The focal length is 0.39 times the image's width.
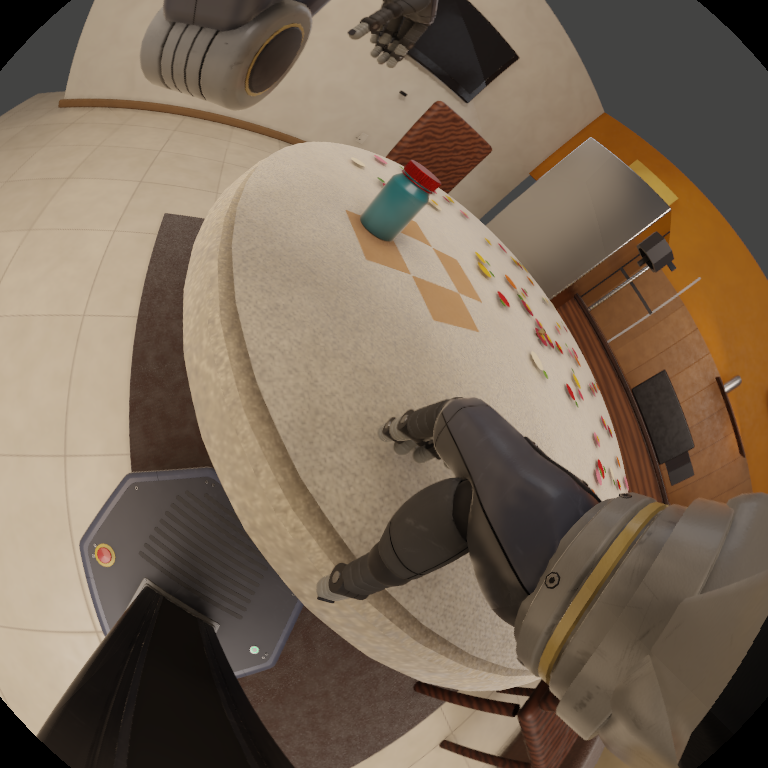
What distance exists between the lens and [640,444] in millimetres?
1622

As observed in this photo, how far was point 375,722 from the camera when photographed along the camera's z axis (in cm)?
55.5

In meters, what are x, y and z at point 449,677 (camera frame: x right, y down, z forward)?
(0.070, 0.312, 0.202)

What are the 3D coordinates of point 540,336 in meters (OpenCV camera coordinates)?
(0.446, -0.135, 0.764)

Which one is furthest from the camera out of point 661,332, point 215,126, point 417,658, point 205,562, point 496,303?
point 661,332

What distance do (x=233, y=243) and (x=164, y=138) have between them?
242.5 cm

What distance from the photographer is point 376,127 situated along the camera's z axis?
7.720ft

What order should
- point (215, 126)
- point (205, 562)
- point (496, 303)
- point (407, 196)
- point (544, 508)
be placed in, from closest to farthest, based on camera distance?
point (544, 508)
point (407, 196)
point (205, 562)
point (496, 303)
point (215, 126)

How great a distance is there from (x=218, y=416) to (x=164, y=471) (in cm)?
47.1

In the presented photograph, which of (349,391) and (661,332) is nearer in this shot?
(349,391)

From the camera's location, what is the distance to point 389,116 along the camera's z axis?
2.252 m

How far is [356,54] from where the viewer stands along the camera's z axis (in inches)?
59.17

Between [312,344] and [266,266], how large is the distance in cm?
9.9

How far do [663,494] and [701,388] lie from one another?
1.595 metres

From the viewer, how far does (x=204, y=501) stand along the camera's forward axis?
527mm

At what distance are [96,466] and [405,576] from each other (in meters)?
0.944

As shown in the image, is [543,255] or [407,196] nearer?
[407,196]

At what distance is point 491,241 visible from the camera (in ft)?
3.603

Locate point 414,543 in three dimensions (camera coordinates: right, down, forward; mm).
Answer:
(10, 55, 92)

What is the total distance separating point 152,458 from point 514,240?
8.871 ft

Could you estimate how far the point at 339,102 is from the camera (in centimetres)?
197.4

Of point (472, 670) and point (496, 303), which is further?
point (496, 303)

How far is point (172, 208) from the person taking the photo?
1.074 meters
